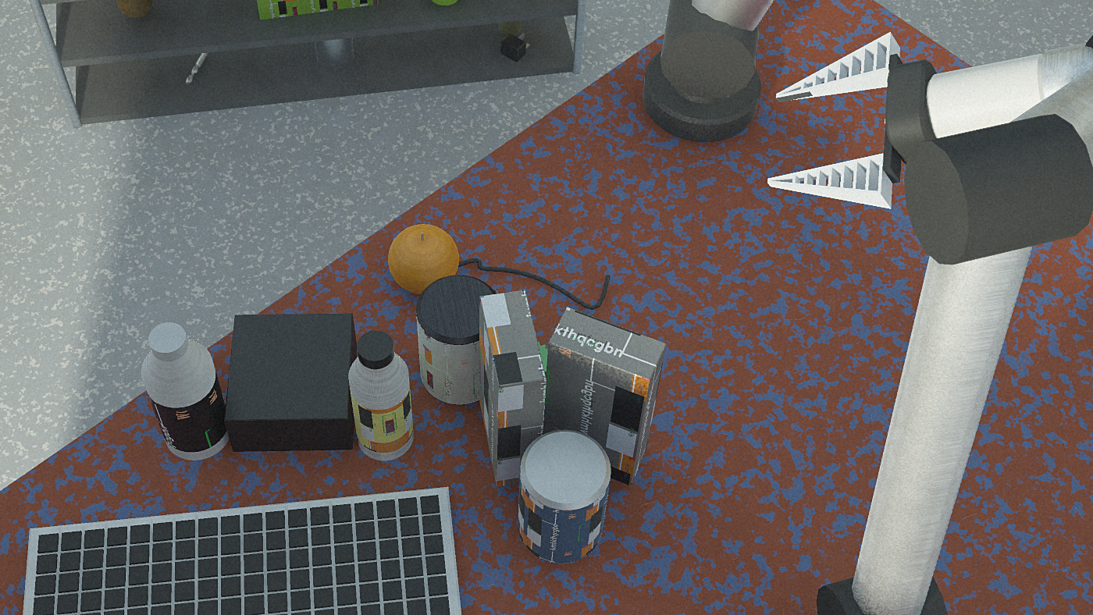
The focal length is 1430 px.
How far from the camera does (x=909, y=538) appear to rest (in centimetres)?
96.3

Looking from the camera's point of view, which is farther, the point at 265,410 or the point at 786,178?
the point at 265,410

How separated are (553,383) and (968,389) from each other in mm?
422

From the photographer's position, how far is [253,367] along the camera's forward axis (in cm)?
127.1

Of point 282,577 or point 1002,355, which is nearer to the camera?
point 282,577

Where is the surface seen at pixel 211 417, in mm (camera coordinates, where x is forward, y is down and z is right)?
(1240, 95, -290)

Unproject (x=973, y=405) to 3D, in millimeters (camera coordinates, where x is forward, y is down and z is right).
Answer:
(868, 59, 258)

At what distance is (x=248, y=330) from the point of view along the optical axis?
1.29 m

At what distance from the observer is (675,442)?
130.8 centimetres

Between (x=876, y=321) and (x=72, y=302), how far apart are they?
134.5 cm

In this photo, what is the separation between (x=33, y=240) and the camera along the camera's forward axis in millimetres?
2290

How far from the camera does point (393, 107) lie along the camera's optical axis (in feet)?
8.14

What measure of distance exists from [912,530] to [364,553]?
1.575ft

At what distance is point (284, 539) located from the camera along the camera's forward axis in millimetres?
1221

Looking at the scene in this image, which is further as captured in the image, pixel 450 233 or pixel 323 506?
pixel 450 233

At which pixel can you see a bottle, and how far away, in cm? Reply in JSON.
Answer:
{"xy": [381, 398], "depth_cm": 120.0}

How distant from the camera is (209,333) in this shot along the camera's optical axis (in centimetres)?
220.2

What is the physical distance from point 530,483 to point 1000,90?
1.542 ft

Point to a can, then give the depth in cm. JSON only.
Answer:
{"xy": [563, 495], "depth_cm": 115.1}
